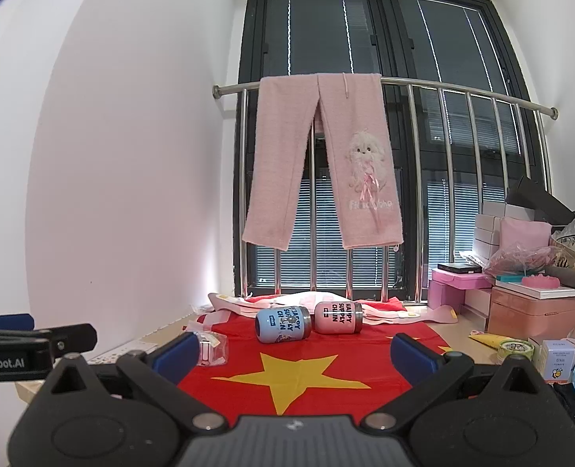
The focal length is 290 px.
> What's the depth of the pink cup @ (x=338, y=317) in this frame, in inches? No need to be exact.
26 inches.
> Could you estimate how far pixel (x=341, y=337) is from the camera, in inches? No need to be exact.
26 inches.
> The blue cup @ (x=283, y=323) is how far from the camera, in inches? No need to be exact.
24 inches.
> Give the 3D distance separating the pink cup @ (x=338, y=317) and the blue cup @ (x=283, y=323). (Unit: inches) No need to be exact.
6 inches.
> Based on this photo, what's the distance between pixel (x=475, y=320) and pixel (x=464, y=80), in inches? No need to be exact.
43 inches.
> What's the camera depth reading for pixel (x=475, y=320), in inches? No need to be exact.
27 inches.
